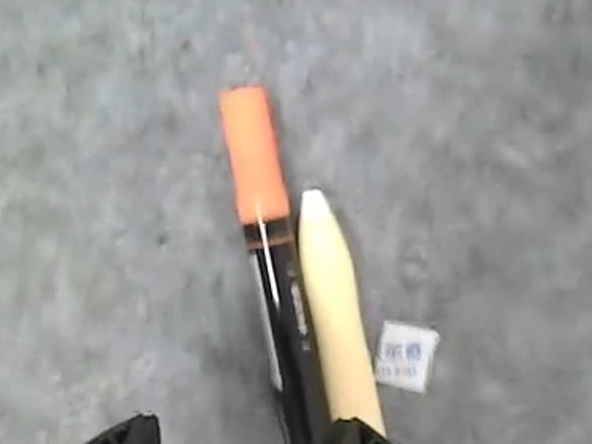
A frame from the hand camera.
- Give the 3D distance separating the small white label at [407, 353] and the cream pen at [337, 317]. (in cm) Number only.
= 2.3
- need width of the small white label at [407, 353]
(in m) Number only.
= 0.013
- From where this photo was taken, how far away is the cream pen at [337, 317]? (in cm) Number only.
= 14.7
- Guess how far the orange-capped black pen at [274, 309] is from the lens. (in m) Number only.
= 0.147
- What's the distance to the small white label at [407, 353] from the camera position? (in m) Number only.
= 0.159
